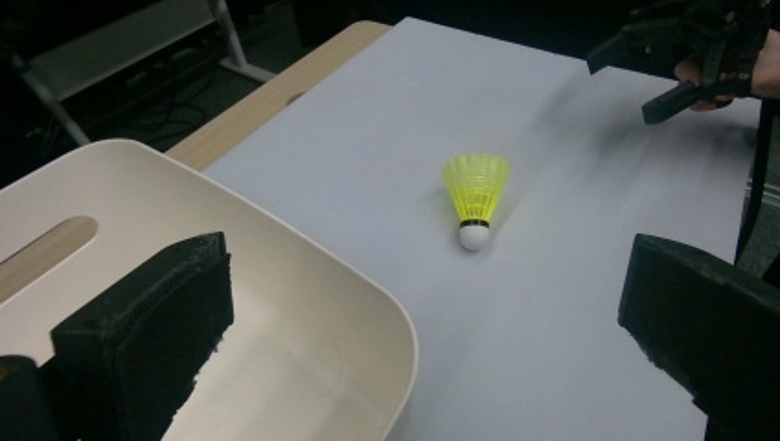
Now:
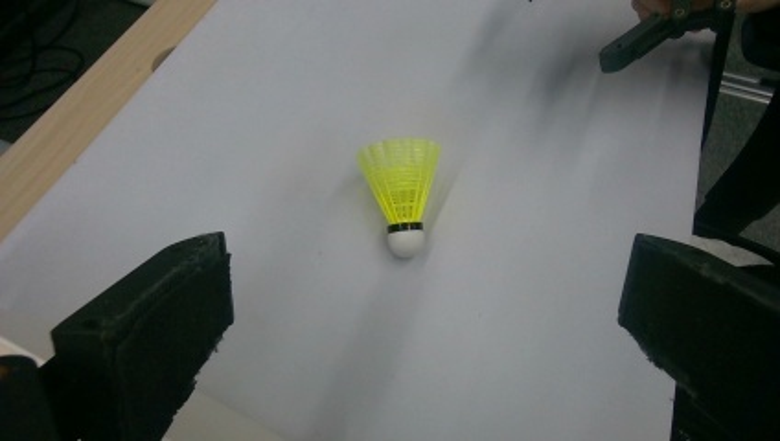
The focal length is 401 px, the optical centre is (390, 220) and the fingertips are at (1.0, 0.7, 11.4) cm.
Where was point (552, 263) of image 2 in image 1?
[600, 271]
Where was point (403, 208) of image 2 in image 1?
[476, 208]
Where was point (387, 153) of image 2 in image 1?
[468, 163]
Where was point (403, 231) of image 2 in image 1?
[473, 226]
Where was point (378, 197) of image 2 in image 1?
[455, 199]
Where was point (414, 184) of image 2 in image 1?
[487, 191]
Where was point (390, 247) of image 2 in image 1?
[461, 240]
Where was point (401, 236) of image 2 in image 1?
[471, 230]
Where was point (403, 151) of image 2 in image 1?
[481, 163]
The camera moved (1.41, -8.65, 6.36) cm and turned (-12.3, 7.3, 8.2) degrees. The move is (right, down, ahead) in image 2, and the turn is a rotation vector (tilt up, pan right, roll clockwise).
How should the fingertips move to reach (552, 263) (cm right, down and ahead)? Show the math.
Match in image 1: (600, 271)
Lens distortion: small
With the camera's turn undone = (600, 271) rotated by (12.3, -7.3, -8.2) degrees = (538, 159)
Shift in y = 159 - 263 = -104 px
Pixels from centre = 159 - 220 = -61 px
Depth = (focal length * move down - pixels from centre * move ahead) / shift = (401 * (-8.65) - (-61) * 6.36) / (-104) = (-3468.65 - (-387.96)) / (-104) = -3080.69 / (-104) = 29.6 cm
Right of the camera = (x - centre x) * depth / focal length = (552 - 390) * 29.6 / 401 = 12.0 cm
Down from the camera = (y - centre y) * depth / focal length = (263 - 220) * 29.6 / 401 = 3.2 cm
From the fingertips = (right, down, depth) - fingertips = (12.0, 3.2, 29.6) - (1.0, 0.7, 11.4) = (11.0, 2.5, 18.2) cm
Is that point where the fingertips would close? no
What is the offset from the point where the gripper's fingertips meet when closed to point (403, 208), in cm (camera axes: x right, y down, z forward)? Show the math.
Match in image 1: (476, 208)
Lens distortion: small
With the camera's turn undone = (476, 208) rotated by (12.3, -7.3, -8.2) degrees = (417, 112)
Shift in y = 112 - 208 = -96 px
Pixels from centre = 112 - 220 = -108 px
Depth = (focal length * move down - pixels from centre * move ahead) / shift = (401 * (-8.65) - (-108) * 6.36) / (-96) = (-3468.65 - (-686.88)) / (-96) = -2781.77 / (-96) = 29.0 cm
Right of the camera = (x - centre x) * depth / focal length = (403 - 390) * 29.0 / 401 = 0.9 cm
Down from the camera = (y - centre y) * depth / focal length = (208 - 220) * 29.0 / 401 = -0.9 cm
From the fingertips = (right, down, depth) - fingertips = (0.9, -0.9, 29.0) - (1.0, 0.7, 11.4) = (-0.1, -1.6, 17.6) cm
Is that point where the fingertips would close? no
